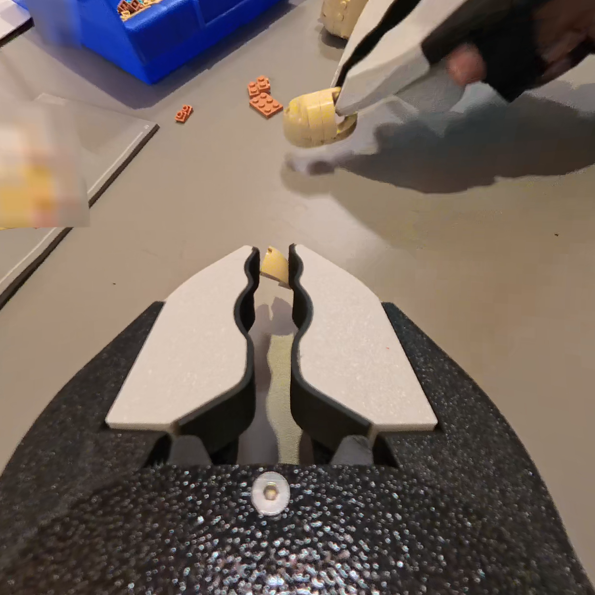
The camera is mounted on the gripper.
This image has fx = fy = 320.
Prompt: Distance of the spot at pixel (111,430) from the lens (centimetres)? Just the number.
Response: 6.1

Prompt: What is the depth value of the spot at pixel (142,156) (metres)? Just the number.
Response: 0.225

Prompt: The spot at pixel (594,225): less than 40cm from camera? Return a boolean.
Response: True

